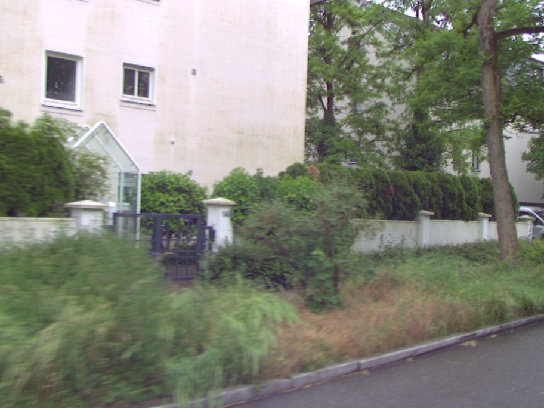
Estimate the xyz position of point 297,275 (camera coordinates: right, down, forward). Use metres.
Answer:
(0.29, 0.82, 7.08)

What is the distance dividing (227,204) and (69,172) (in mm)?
3036

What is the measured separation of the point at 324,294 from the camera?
6.99 metres

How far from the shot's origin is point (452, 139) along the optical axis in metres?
24.2

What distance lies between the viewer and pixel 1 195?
8245 mm

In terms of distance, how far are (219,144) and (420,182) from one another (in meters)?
5.68

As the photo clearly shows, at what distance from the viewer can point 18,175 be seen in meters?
8.31

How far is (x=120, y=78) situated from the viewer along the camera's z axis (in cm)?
1739

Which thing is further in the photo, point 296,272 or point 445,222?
point 445,222

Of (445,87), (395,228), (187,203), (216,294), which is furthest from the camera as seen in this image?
(395,228)

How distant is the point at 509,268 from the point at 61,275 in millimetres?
7661

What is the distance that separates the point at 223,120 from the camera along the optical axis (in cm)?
1666

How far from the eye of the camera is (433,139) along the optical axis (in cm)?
2288

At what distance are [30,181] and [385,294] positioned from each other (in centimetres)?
526

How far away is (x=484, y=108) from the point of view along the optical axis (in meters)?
12.1

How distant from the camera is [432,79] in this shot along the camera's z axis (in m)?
12.9

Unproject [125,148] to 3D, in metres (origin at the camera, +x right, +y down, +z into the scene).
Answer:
(-3.71, -1.35, 14.78)

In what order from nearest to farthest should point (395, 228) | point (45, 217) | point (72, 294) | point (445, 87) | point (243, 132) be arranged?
point (72, 294) → point (45, 217) → point (445, 87) → point (395, 228) → point (243, 132)

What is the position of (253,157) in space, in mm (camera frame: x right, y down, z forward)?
(-566, -1296, 17373)

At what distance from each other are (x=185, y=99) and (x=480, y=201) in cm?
976

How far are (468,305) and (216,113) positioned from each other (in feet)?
34.6

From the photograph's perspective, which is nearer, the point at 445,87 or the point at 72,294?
the point at 72,294

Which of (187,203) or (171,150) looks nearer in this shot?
(187,203)
